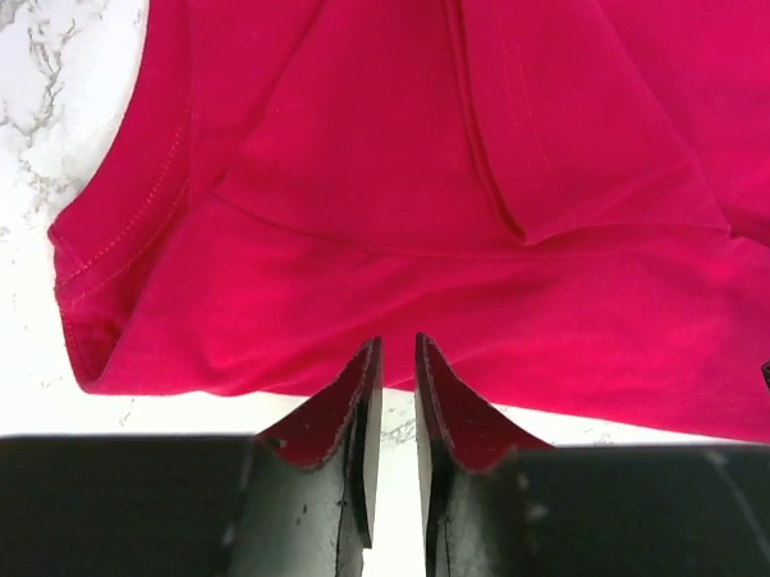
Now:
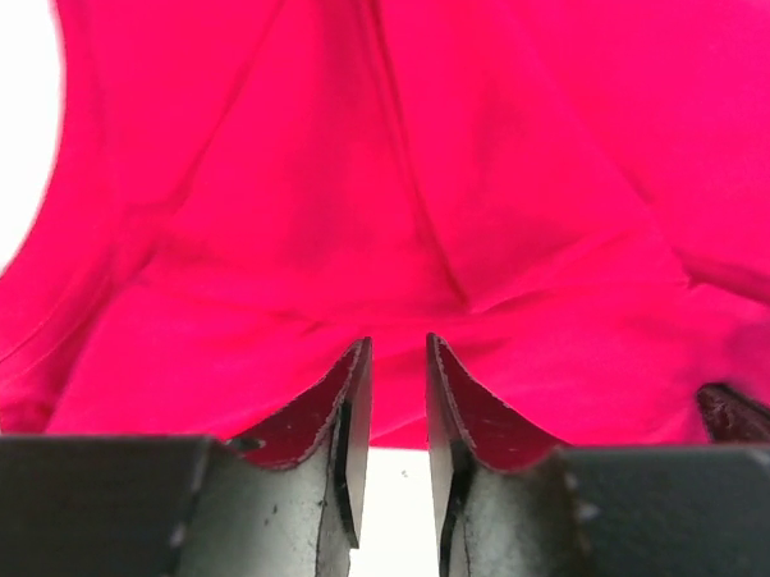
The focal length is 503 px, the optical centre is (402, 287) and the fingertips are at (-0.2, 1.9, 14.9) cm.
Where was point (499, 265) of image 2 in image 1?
[551, 202]
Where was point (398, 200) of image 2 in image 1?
[457, 134]
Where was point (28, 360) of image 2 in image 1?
[99, 278]
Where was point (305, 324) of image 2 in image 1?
[362, 253]
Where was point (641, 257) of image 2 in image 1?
[687, 200]
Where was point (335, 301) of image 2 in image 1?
[392, 232]
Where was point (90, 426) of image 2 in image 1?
[156, 350]
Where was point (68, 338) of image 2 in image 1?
[139, 258]
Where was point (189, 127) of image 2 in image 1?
[264, 55]
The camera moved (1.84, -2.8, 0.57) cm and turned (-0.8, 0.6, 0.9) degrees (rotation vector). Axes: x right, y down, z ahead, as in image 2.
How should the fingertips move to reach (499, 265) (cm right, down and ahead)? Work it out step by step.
Match in image 1: (551, 202)
Lens distortion: small
Corrected for the turn = (551, 202) rotated by (0.8, -0.6, -0.9) degrees = (544, 193)
Disparity in y = 193 − 265 = -72 px
Pixels from centre = 193 − 287 = -94 px
Depth = (focal length × move down − pixels from centre × move ahead) / disparity = (503 × (-2.8) − (-94) × 0.57) / (-72) = (-1408.4 − (-53.58)) / (-72) = -1354.82 / (-72) = 18.8 cm
Right of the camera = (x − centre x) × depth / focal length = (499 − 402) × 18.8 / 503 = 3.6 cm
Down from the camera = (y − centre y) × depth / focal length = (265 − 287) × 18.8 / 503 = -0.8 cm
Offset = (right, down, depth) − fingertips = (3.6, -0.8, 18.8) − (-0.2, 1.9, 14.9) = (3.8, -2.7, 3.9) cm
Between the fingers? no
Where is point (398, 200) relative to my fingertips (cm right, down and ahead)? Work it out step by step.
Match in image 1: (457, 134)
Lens distortion: small
Corrected for the turn = (457, 134) rotated by (0.8, -0.6, -0.9) degrees = (449, 126)
Disparity in y = 126 − 200 = -74 px
Pixels from centre = 126 − 287 = -161 px
Depth = (focal length × move down − pixels from centre × move ahead) / disparity = (503 × (-2.8) − (-161) × 0.57) / (-74) = (-1408.4 − (-91.77)) / (-74) = -1316.63 / (-74) = 17.8 cm
Right of the camera = (x − centre x) × depth / focal length = (398 − 402) × 17.8 / 503 = -0.1 cm
Down from the camera = (y − centre y) × depth / focal length = (200 − 287) × 17.8 / 503 = -3.1 cm
Offset = (right, down, depth) − fingertips = (-0.1, -3.1, 17.8) − (-0.2, 1.9, 14.9) = (0.1, -5.0, 2.9) cm
Between the fingers? no
